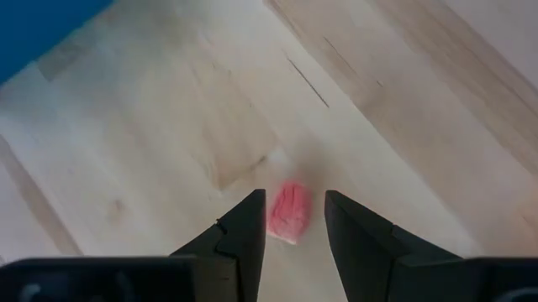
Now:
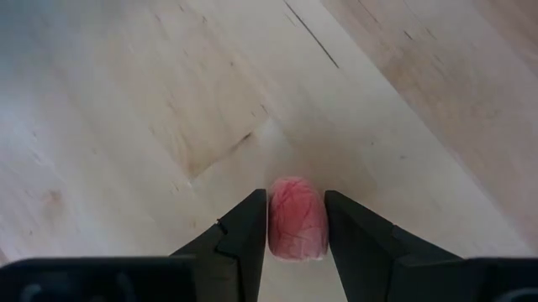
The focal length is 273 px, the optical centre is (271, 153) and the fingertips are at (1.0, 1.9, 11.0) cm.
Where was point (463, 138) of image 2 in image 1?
[422, 161]
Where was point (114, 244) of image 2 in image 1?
[162, 241]
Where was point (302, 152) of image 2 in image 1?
[303, 171]
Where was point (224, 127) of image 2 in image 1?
[245, 152]
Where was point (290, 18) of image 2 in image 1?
[292, 70]
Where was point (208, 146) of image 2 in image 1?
[233, 166]
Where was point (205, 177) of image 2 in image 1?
[231, 189]
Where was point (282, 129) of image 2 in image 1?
[288, 154]
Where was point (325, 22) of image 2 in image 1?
[317, 73]
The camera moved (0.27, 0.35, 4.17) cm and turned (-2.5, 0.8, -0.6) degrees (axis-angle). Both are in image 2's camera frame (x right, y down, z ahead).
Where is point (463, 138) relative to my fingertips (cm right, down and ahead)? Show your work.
Match in image 1: (422, 161)
Lens distortion: small
Corrected for the turn = (422, 161) rotated by (2.5, -0.8, 0.6) degrees = (417, 151)
Disparity in x = 417 - 463 = -46 px
Pixels from centre = 417 - 271 = 146 px
Depth = (focal length * move right - pixels from centre * move ahead) / disparity = (273 * 0.27 - 146 * 4.17) / (-46) = (73.71 - 608.82) / (-46) = -535.11 / (-46) = 11.6 cm
Right of the camera = (x - centre x) * depth / focal length = (463 - 271) * 11.6 / 273 = 8.2 cm
Down from the camera = (y - centre y) * depth / focal length = (138 - 153) * 11.6 / 273 = -0.6 cm
Offset = (right, down, depth) - fingertips = (8.2, -0.6, 11.6) - (1.0, 1.9, 11.0) = (7.2, -2.5, 0.6) cm
Is that point where the fingertips would close? no
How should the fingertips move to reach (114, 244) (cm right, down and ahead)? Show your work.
Match in image 1: (162, 241)
Lens distortion: small
Corrected for the turn = (162, 241) rotated by (2.5, -0.8, 0.6) degrees = (158, 227)
Disparity in x = 158 - 114 = 44 px
Pixels from centre = 158 - 271 = -113 px
Depth = (focal length * move right - pixels from centre * move ahead) / disparity = (273 * 0.27 - (-113) * 4.17) / 44 = (73.71 - (-471.21)) / 44 = 544.92 / 44 = 12.4 cm
Right of the camera = (x - centre x) * depth / focal length = (114 - 271) * 12.4 / 273 = -7.1 cm
Down from the camera = (y - centre y) * depth / focal length = (244 - 153) * 12.4 / 273 = 4.1 cm
Offset = (right, down, depth) - fingertips = (-7.1, 4.1, 12.4) - (1.0, 1.9, 11.0) = (-8.1, 2.2, 1.4) cm
Is that point where the fingertips would close? no
